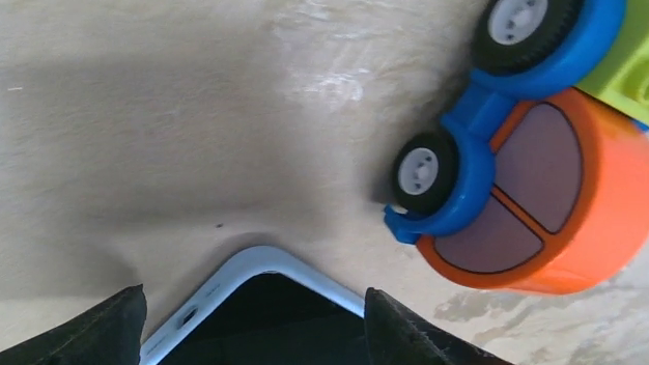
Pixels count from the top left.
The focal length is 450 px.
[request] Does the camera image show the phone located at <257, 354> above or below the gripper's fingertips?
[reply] below
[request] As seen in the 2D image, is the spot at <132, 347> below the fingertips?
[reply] yes
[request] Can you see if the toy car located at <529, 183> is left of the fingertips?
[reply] no
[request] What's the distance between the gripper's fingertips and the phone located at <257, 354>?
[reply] 3.8 cm
